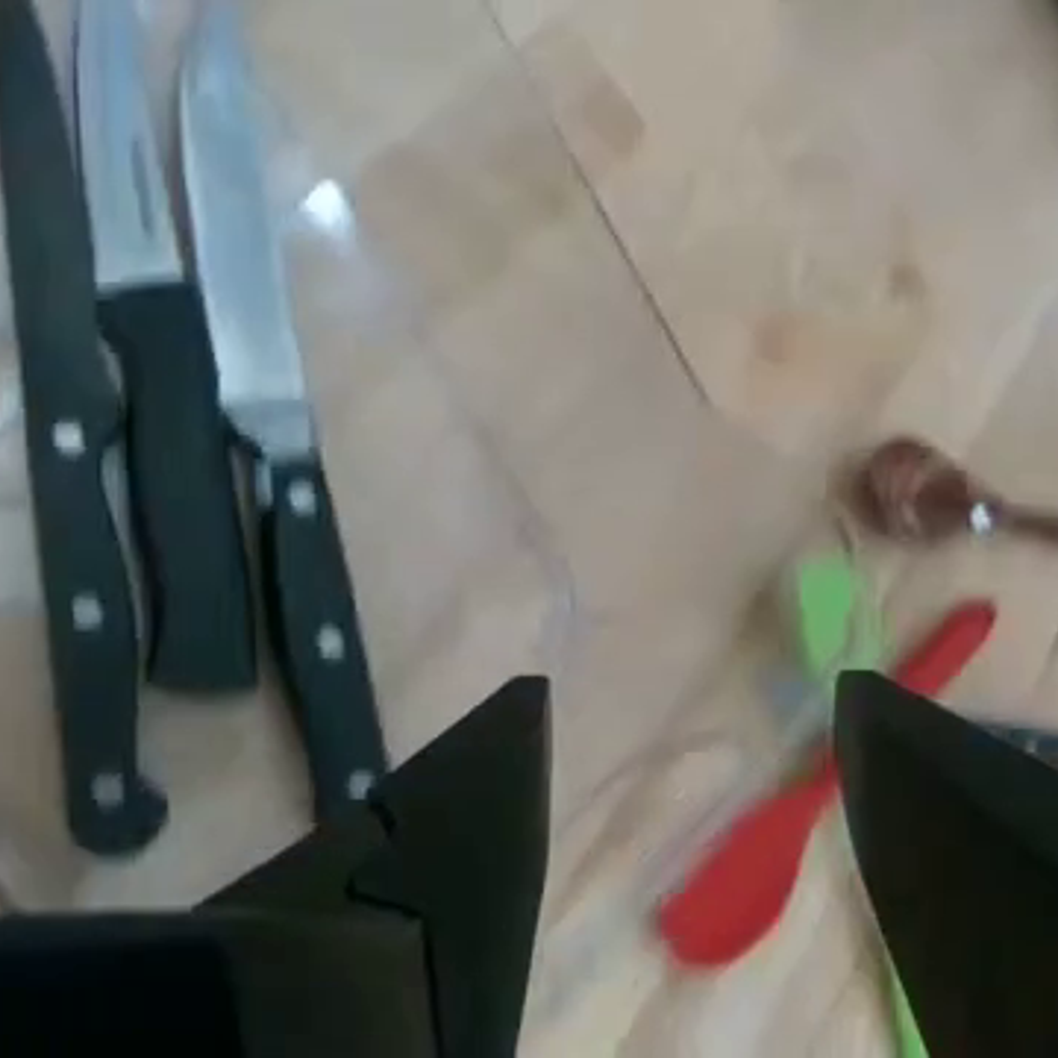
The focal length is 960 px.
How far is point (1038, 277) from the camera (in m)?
0.430
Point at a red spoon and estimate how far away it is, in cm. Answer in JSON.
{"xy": [718, 912], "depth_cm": 28.4}
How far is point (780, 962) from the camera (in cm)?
31.1
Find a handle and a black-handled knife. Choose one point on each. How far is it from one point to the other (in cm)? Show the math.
Handle: at (201, 645), depth ≈ 21.3 cm
Black-handled knife: at (72, 401), depth ≈ 20.7 cm
Offset across the image ≈ 6.0 cm
Depth offset = 21.3 − 20.7 = 0.6 cm
Straight-line distance = √(offset across the image² + depth offset²) = √(6.0² + 0.6²) = 6.0 cm
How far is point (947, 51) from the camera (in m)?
0.410
